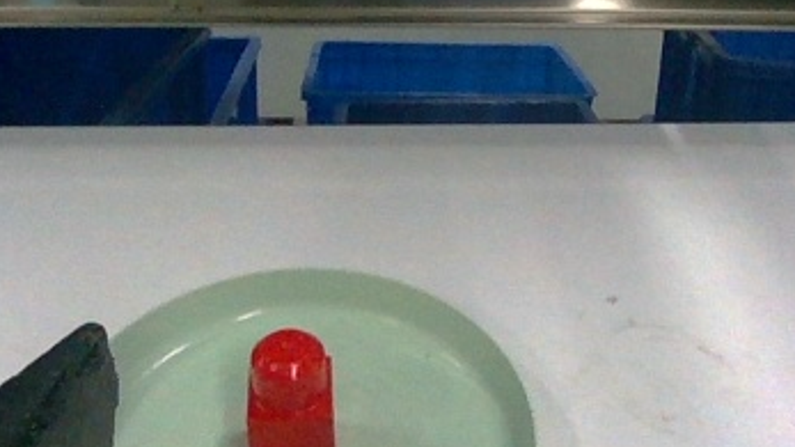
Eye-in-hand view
How far forward is the red block, measured from the fingertips along where the gripper points? Tell me briefly.
Answer: Roughly 6.0 inches.
Find the gripper displacement, left-right and up-down in the camera view, that aligns it with the red block. Tell me briefly.
Answer: Just 2.1 inches left and 6.3 inches down.
